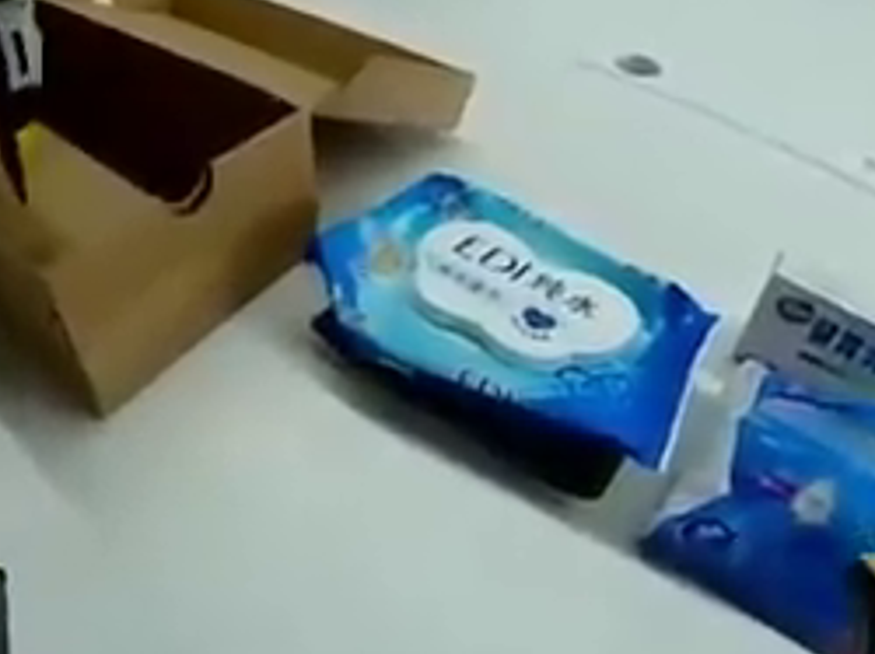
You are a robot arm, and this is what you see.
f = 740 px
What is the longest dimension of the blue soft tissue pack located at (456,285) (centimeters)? 17.3 cm
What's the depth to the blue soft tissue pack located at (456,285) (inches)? 12.9 in
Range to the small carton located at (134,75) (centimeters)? 42.1 cm
